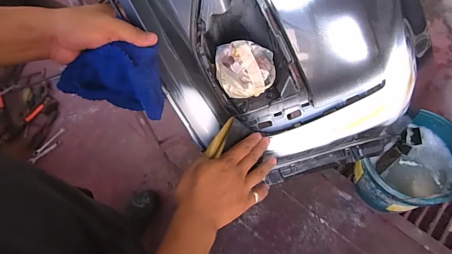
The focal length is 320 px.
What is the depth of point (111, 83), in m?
0.409
